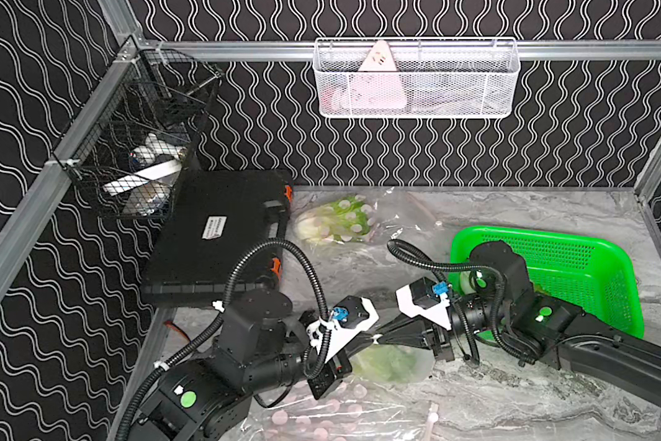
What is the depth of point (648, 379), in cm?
49.0
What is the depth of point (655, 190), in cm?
123.9
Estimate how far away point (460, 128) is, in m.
1.140
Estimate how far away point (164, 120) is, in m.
0.942
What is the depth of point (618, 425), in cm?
85.0
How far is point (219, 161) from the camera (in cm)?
121.0
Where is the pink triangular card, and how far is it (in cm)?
(378, 84), 88.2 cm
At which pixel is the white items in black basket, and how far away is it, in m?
(155, 164), 0.767 m
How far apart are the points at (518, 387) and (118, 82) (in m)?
0.949
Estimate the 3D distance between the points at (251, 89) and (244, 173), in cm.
24.7
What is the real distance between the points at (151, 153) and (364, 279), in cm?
49.7
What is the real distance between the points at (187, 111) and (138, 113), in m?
0.146
